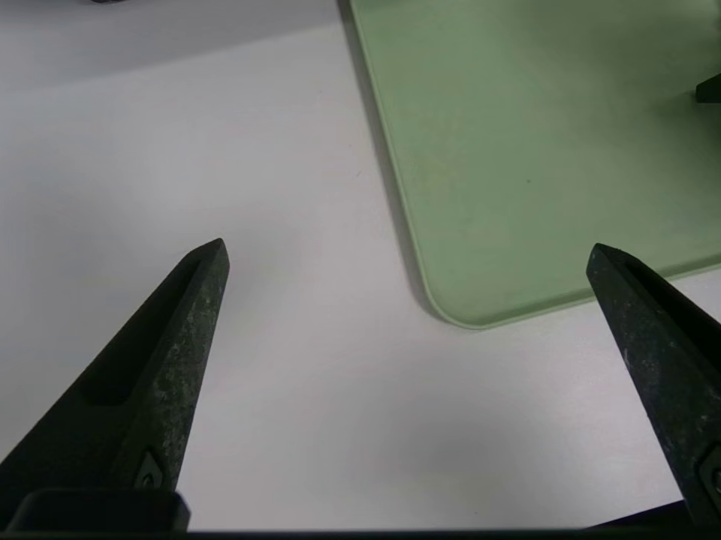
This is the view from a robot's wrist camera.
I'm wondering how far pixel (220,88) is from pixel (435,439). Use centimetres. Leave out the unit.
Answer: 26.9
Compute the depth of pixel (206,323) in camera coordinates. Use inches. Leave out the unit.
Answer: 4.5
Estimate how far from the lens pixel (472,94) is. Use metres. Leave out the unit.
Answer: 0.325
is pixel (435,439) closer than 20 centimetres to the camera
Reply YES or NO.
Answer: NO
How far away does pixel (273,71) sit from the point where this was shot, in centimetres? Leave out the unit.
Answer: 32.6
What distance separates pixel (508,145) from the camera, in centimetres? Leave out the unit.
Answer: 32.3
